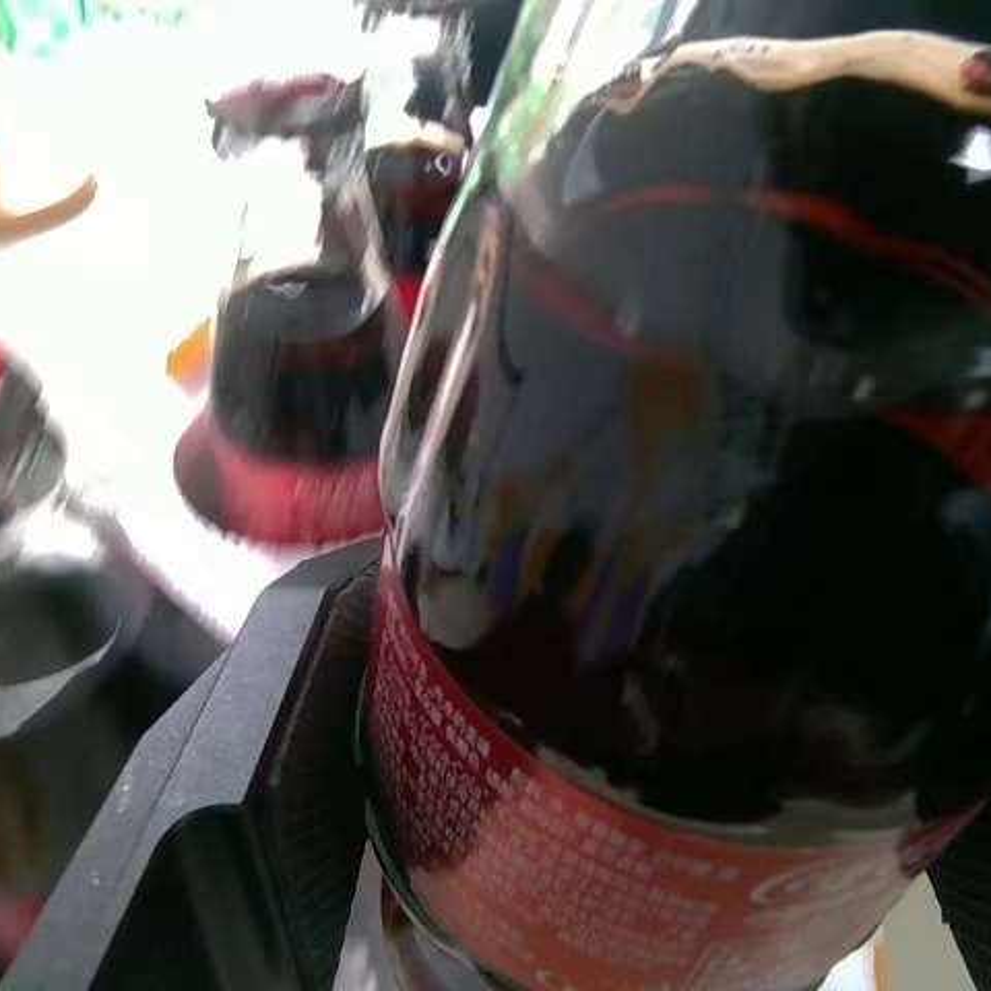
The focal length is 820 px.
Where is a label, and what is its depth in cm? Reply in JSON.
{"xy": [574, 892], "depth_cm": 5.8}
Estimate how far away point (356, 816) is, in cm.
7.4
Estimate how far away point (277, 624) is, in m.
0.073
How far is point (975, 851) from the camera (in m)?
0.071
